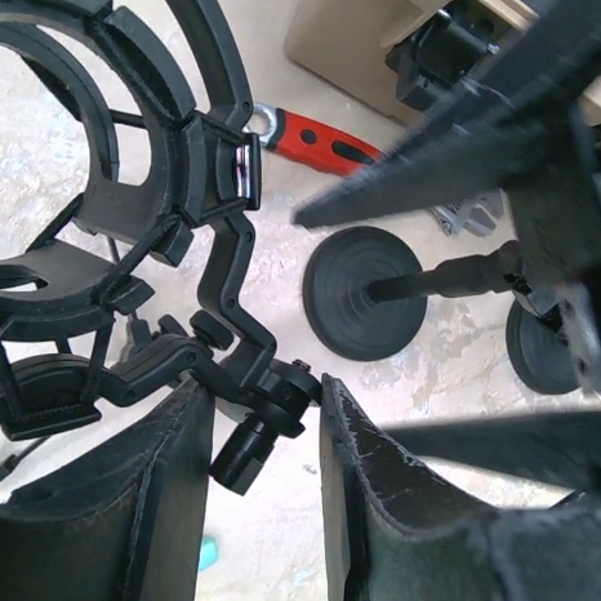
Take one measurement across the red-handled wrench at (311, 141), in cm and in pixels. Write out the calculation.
Actual size ≈ 3.6 cm
Opposite edges: (303, 163), (319, 122)
Apparent size = √((319 − 303)² + (163 − 122)²) = 44 px
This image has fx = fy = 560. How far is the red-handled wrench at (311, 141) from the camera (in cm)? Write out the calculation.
Depth = focal length × actual size ÷ apparent size = 560 × 3.6 ÷ 44 = 45.8 cm
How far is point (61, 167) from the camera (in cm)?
37.3
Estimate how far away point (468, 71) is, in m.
0.345
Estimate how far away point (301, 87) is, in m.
0.449
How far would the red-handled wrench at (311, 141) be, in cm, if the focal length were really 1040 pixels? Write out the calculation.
Depth = focal length × actual size ÷ apparent size = 1040 × 3.6 ÷ 44 = 85.1 cm
